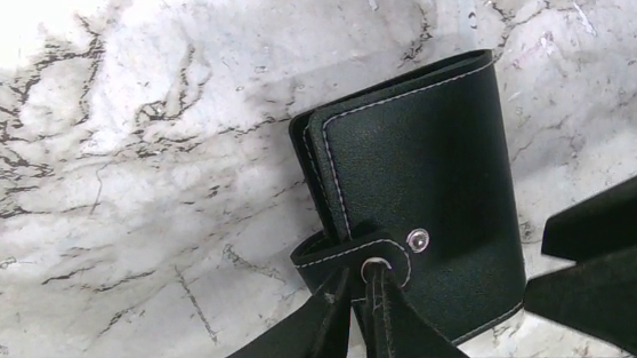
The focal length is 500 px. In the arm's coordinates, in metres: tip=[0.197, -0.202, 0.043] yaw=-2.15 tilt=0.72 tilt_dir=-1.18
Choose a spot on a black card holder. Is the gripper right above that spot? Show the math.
Black card holder: pixel (414, 181)
Where the gripper would land: (328, 249)
Gap right in the picture ≈ 0.027 m
Gap up in the picture ≈ 0.025 m
Picture right, in the arm's axes = (cos(yaw), sin(yaw)) = (cos(-2.15), sin(-2.15)) = (-0.547, -0.837)
Picture up, in the arm's axes = (-sin(yaw), cos(yaw)) = (0.837, -0.547)
Move = gap right × picture right + gap up × picture up = 0.027 × (-0.547, -0.837) + 0.025 × (0.837, -0.547) = (0.006, -0.036) m
Goal = tip + move = (0.197, -0.202) + (0.006, -0.036) = (0.203, -0.238) m
Length of the move = √(0.006² + (-0.036)²) = 0.036 m
Lined up (within 0.02 m)? 0.036 ≥ 0.02, so no
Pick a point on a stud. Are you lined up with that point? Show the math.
Stud: pixel (417, 239)
Where the gripper would land: (328, 249)
Gap right in the picture ≈ 0.027 m
Gap up in the picture ≈ 0.004 m
Picture right, in the arm's axes = (cos(yaw), sin(yaw)) = (cos(-2.15), sin(-2.15)) = (-0.547, -0.837)
Picture up, in the arm's axes = (-sin(yaw), cos(yaw)) = (0.837, -0.547)
Move = gap right × picture right + gap up × picture up = 0.027 × (-0.547, -0.837) + 0.004 × (0.837, -0.547) = (-0.011, -0.025) m
Goal = tip + move = (0.197, -0.202) + (-0.011, -0.025) = (0.186, -0.227) m
Length of the move = √((-0.011)² + (-0.025)²) = 0.027 m
Lined up (within 0.02 m)? 0.027 ≥ 0.02, so no
